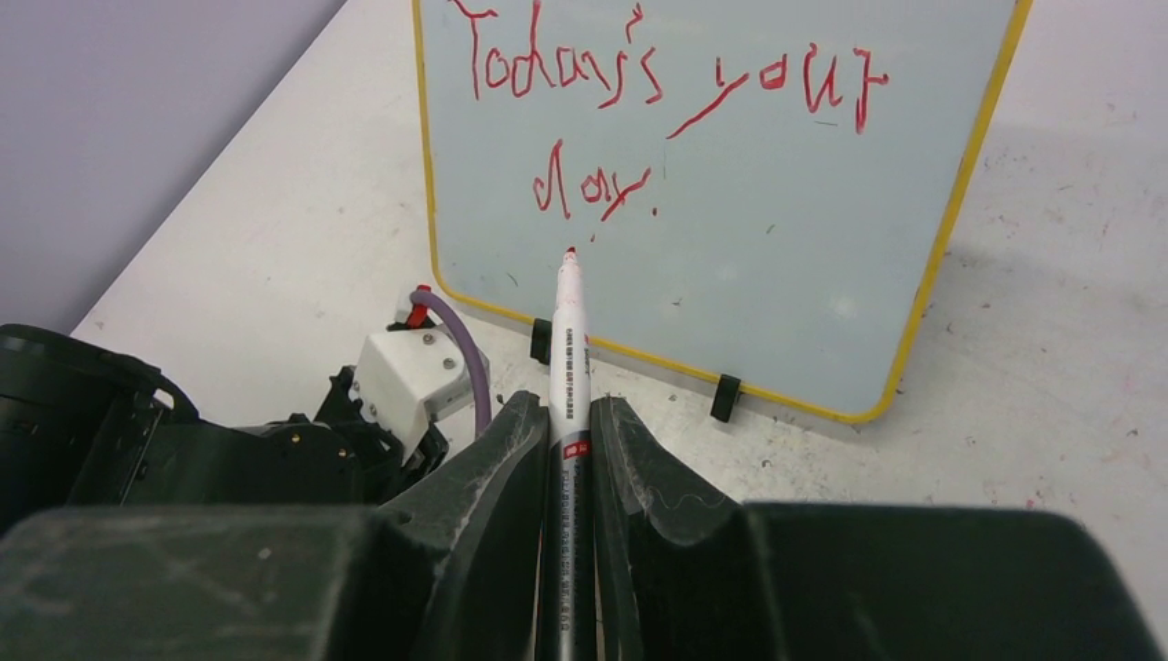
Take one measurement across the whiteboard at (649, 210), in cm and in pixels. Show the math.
Physical size ≈ 35.1 cm
Edge pixels: (430, 210), (956, 210)
Apparent size = 956 - 430 = 526 px
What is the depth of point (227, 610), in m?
0.029
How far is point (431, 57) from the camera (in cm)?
41.2
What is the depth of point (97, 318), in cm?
63.7
